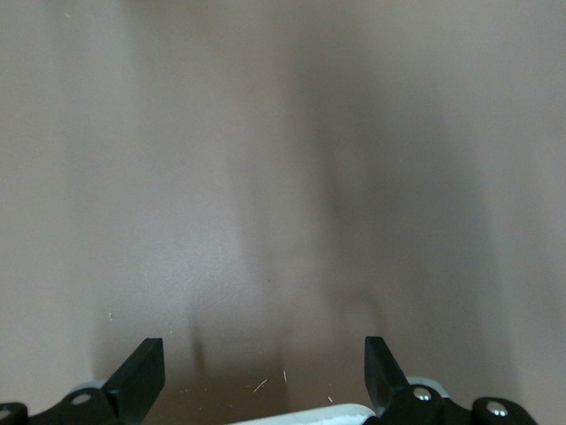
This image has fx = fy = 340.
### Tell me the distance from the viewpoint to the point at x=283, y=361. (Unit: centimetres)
31.3 centimetres or so.

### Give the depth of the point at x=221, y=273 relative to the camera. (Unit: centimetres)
Maybe 31.4 centimetres.

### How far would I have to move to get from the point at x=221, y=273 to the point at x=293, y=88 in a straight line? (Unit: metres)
Roughly 0.183 metres.

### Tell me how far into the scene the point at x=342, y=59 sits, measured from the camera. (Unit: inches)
It's roughly 12.7 inches from the lens.

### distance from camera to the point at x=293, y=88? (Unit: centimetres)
The depth is 32.0 centimetres.

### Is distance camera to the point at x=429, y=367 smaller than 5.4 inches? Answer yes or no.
no

